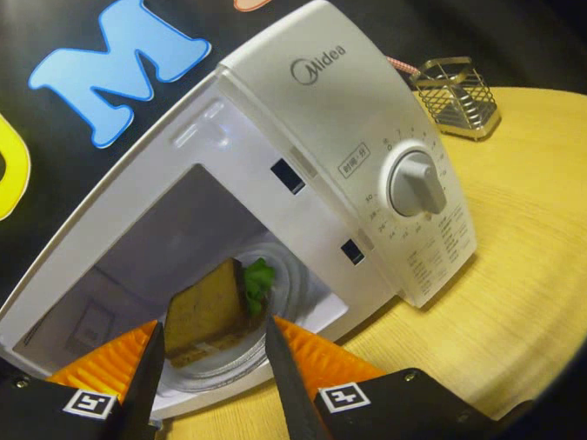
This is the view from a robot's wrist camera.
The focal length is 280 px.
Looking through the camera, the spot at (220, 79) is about 4.4 inches away.
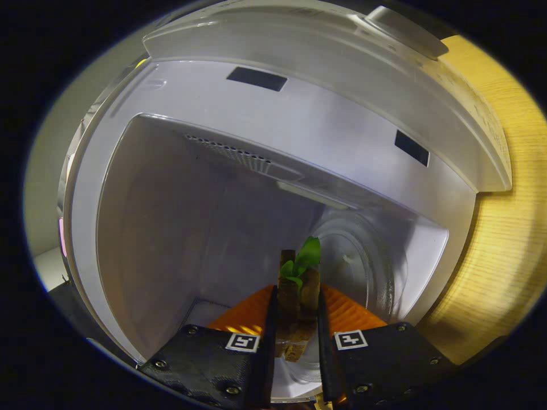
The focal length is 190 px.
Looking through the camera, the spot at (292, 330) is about 3.4 inches away.
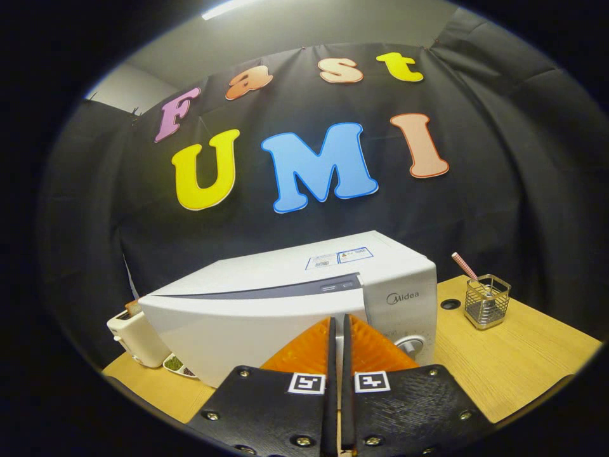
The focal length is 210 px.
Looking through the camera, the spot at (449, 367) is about 7.9 inches away.
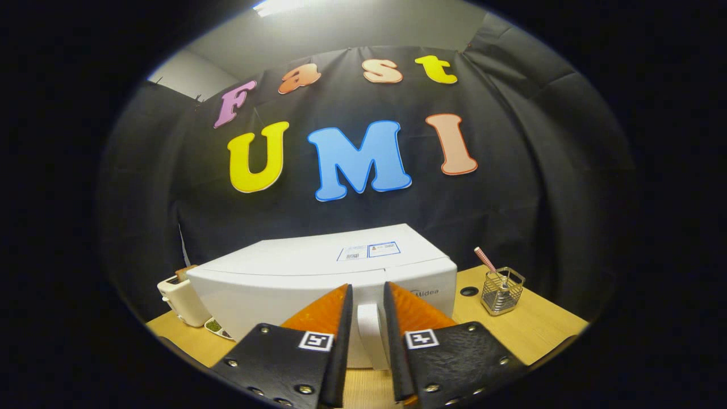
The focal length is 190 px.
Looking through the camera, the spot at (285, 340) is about 2.4 inches away.
